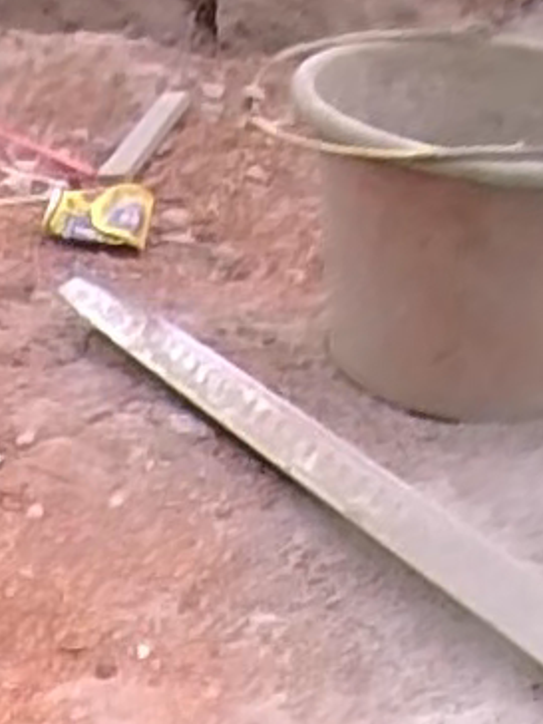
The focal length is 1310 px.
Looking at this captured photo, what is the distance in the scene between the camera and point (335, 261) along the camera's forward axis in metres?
0.879

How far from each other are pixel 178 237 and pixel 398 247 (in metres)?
0.420

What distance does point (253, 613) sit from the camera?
71.9cm

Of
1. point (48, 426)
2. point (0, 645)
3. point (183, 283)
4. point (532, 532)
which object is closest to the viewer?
point (0, 645)

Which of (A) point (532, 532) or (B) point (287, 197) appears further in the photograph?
(B) point (287, 197)

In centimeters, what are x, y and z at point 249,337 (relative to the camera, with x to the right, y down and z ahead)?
(-1.6, -1.8, 98.5)

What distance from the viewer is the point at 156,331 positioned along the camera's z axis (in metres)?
0.906

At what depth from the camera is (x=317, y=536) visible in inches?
30.49

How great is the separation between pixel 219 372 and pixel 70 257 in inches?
13.10

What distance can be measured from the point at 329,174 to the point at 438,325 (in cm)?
11.5

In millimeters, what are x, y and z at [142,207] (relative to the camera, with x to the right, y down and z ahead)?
(-116, -136, 1196)

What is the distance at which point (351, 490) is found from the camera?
74.7cm

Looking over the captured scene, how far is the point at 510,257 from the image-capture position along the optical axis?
2.580 ft

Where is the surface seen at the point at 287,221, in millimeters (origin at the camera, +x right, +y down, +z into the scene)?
(14, -125, 1218)

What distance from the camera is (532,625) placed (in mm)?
649

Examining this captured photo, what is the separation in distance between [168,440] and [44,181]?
513mm

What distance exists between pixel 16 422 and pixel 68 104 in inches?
27.30

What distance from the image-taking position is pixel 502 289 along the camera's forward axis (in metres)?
0.801

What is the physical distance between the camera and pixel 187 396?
86.5 centimetres

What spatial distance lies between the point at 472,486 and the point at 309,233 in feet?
1.425

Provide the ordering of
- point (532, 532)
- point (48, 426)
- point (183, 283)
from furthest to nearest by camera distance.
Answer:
point (183, 283)
point (48, 426)
point (532, 532)

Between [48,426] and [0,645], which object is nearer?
[0,645]
